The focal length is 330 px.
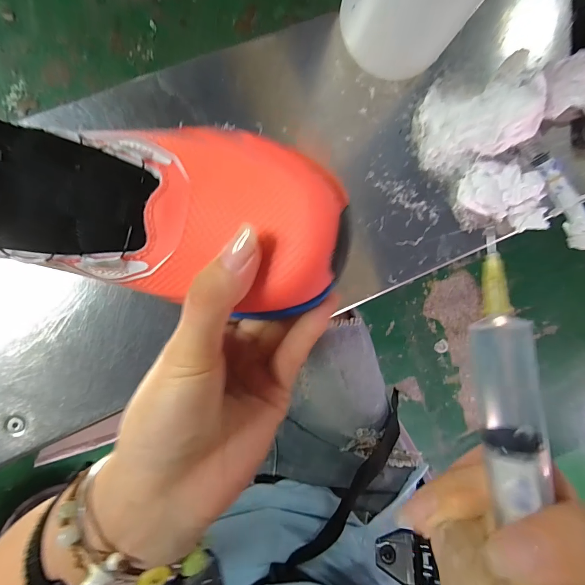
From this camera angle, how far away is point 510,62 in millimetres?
254

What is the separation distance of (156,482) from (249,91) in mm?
280

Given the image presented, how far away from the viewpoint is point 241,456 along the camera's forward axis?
0.483 feet

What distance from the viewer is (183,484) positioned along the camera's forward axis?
133 mm

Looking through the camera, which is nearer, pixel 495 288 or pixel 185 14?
pixel 185 14

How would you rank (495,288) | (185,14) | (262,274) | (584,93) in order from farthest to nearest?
(495,288)
(185,14)
(584,93)
(262,274)

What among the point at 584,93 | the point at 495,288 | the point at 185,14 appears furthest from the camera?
the point at 495,288

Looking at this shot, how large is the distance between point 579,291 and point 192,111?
130.5 centimetres

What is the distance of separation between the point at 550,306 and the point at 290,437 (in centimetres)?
116.9

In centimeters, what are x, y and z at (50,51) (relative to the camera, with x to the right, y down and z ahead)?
(-20.2, -20.2, 27.3)

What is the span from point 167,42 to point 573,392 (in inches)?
60.60

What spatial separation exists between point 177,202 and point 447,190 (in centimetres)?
25.3

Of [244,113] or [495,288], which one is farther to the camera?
[495,288]

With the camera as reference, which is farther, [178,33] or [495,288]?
[495,288]

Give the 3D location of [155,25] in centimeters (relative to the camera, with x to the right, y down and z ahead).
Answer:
(-12.0, -23.3, 28.6)

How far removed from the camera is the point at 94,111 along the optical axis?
0.831 feet

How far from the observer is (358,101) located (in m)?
0.279

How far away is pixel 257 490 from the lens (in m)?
0.344

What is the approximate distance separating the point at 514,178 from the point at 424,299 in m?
0.829

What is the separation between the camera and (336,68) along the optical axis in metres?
0.278

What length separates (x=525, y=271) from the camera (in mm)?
1147

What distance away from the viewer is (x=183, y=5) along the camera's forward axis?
0.289 metres

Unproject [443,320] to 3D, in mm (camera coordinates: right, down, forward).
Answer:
(502, 92, 1084)
